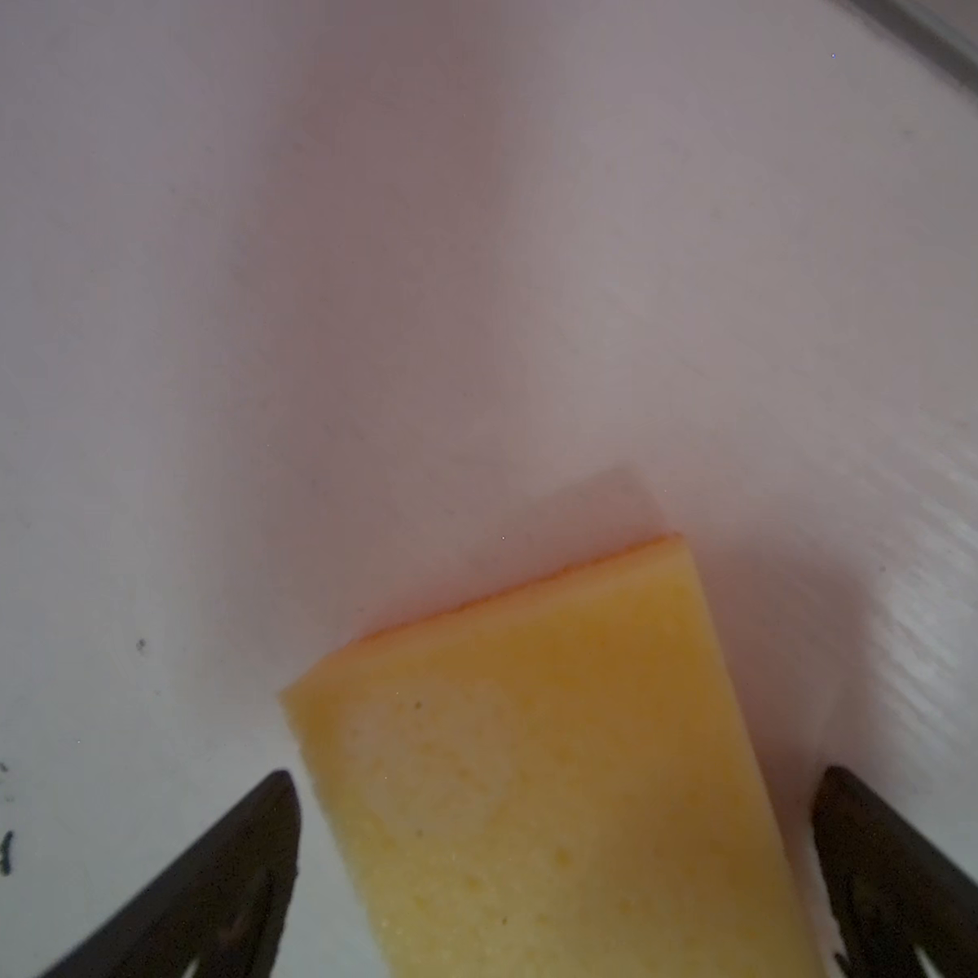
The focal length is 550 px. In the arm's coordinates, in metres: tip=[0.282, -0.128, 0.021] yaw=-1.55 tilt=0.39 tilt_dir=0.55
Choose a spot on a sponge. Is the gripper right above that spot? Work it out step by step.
Sponge: at (517, 738)
Where the gripper would land: (542, 799)
Error right in the picture ~ -0.002 m
Error up in the picture ~ 0.017 m
Picture right, in the arm's axes = (cos(yaw), sin(yaw)) = (cos(-1.55), sin(-1.55)) = (0.021, -1.000)
Picture up, in the arm's axes = (-sin(yaw), cos(yaw)) = (1.000, 0.021)
Move = error right * picture right + error up * picture up = -0.002 * (0.021, -1.000) + 0.017 * (1.000, 0.021) = (0.017, 0.002) m
Goal = tip + move = (0.282, -0.128) + (0.017, 0.002) = (0.299, -0.126) m
Length of the move = sqrt(0.017**2 + 0.002**2) = 0.017 m
Lined up (within 0.02 m)? 0.017 < 0.02, so yes
